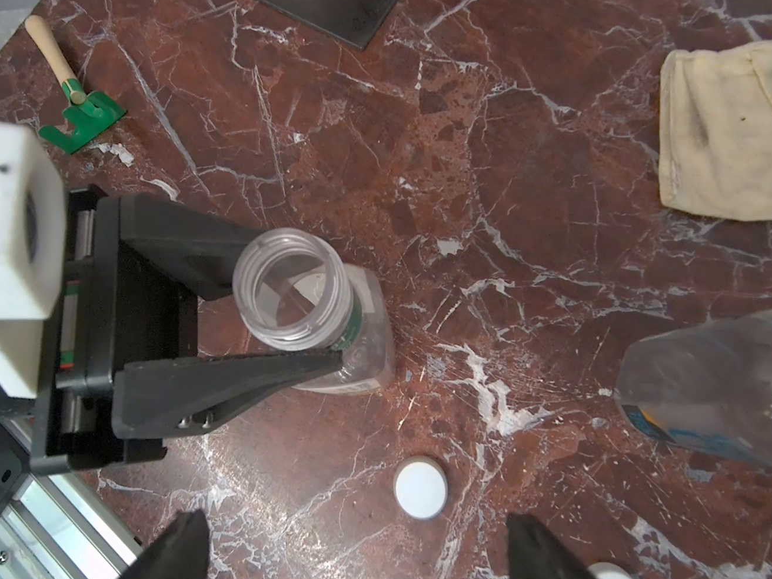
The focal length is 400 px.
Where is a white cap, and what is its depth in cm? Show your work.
Position in the image: (419, 480)
Opposite edges: (394, 488), (446, 488)
Size in the image = 446 - 394 = 52 px
Physical size: about 3.9 cm
Depth = focal length * physical size / size in the image = 400 * 3.9 / 52 = 30.0 cm
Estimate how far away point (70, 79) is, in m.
0.412
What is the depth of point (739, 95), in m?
0.319
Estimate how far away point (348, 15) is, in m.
0.392
